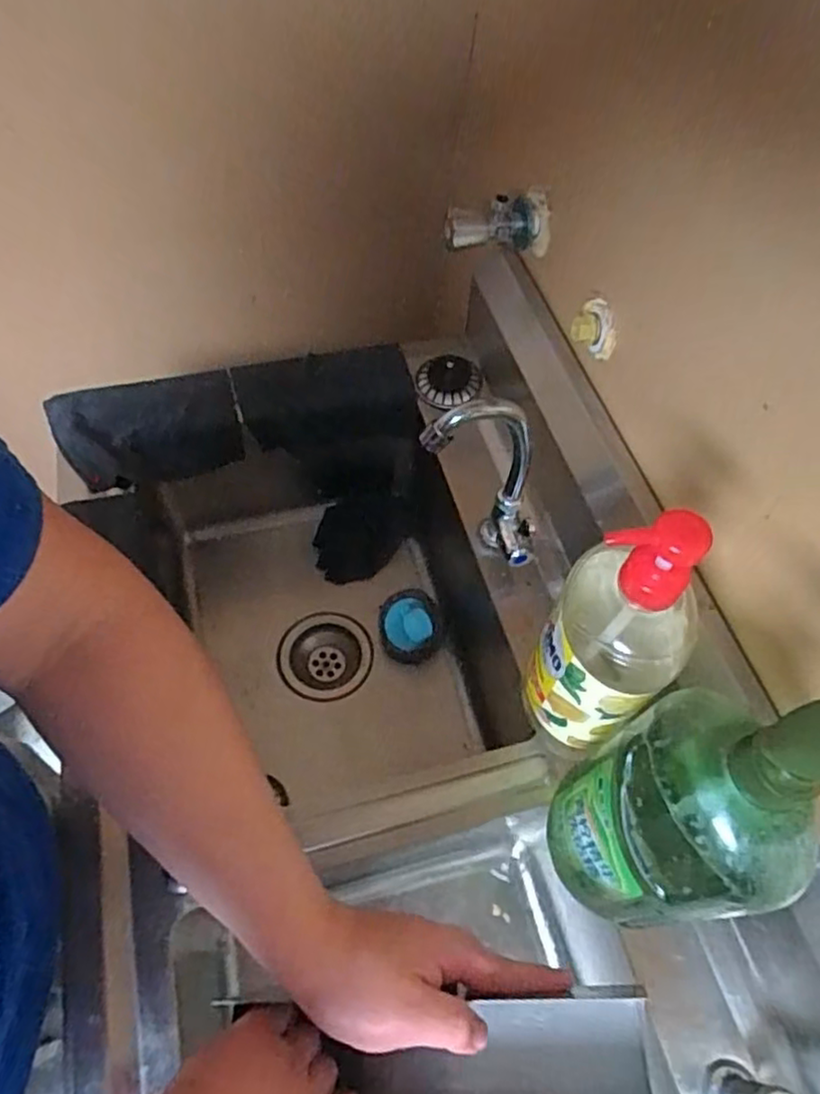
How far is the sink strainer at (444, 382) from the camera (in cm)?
74.8
